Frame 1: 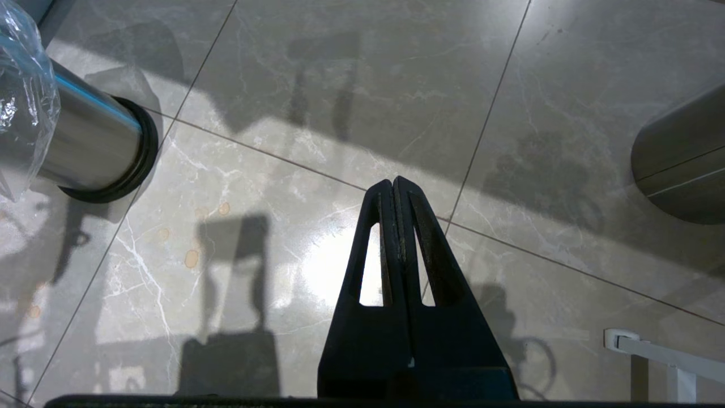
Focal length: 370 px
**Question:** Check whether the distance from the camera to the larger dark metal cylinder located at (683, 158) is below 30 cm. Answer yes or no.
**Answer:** No.

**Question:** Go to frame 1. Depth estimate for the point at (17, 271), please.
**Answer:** ~71.3 cm.

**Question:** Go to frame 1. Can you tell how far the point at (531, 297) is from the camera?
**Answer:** ~62.2 cm.

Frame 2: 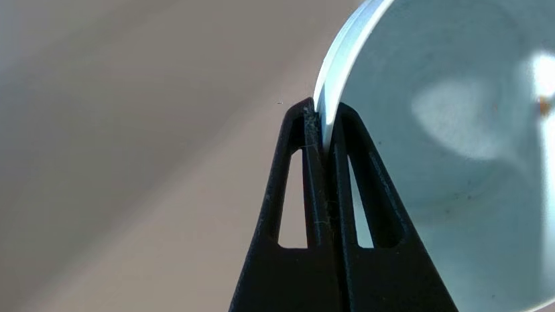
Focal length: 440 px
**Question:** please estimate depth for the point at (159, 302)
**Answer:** ~33.6 cm.

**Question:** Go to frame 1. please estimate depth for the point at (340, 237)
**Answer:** ~67.2 cm.

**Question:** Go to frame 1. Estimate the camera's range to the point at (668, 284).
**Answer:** ~61.1 cm.

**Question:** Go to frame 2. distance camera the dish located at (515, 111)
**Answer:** ~20.0 cm.

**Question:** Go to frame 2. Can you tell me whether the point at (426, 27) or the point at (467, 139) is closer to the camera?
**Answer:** The point at (426, 27).

